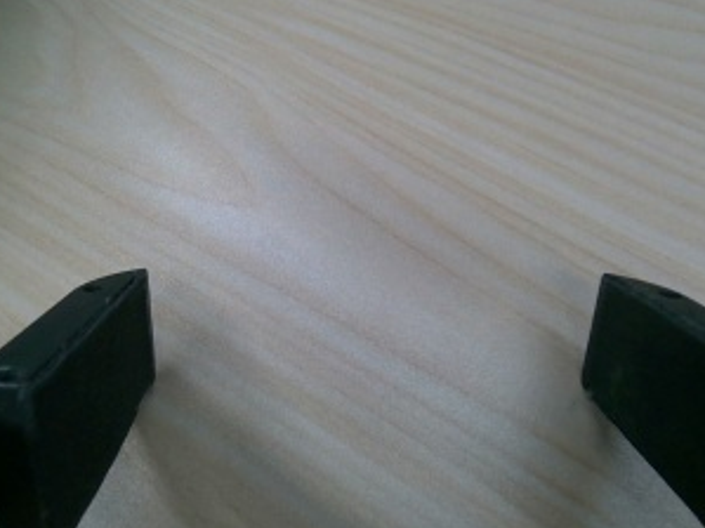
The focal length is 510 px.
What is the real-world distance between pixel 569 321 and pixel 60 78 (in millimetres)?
142

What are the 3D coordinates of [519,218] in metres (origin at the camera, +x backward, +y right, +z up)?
(-0.121, 0.039, 0.011)

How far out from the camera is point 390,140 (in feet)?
0.427

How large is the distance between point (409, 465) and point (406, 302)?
0.032 metres

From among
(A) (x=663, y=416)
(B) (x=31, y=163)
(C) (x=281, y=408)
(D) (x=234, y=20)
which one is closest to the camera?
(A) (x=663, y=416)

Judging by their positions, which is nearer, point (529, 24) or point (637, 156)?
point (637, 156)

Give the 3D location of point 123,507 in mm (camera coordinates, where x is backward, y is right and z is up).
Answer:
(-88, -40, -43)

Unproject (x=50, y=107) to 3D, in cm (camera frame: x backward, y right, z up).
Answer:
(-12.9, -8.0, 4.2)

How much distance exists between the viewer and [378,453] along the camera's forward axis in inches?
3.76

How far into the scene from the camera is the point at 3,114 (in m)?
0.127

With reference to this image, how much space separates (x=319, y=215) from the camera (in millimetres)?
119

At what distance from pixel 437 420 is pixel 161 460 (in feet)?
0.170

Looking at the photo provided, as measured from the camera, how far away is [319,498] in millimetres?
91

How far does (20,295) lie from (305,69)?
0.091m

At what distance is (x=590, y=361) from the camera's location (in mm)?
98

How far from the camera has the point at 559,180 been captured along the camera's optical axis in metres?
0.127

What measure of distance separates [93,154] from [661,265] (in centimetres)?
13.6

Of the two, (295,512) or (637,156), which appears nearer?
(295,512)

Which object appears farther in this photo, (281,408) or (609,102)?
(609,102)

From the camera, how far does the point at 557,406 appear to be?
0.334 feet

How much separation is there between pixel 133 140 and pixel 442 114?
0.261 ft

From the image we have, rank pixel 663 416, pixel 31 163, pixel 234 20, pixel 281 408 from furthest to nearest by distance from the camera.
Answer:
1. pixel 234 20
2. pixel 31 163
3. pixel 281 408
4. pixel 663 416

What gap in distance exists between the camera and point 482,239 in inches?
4.65
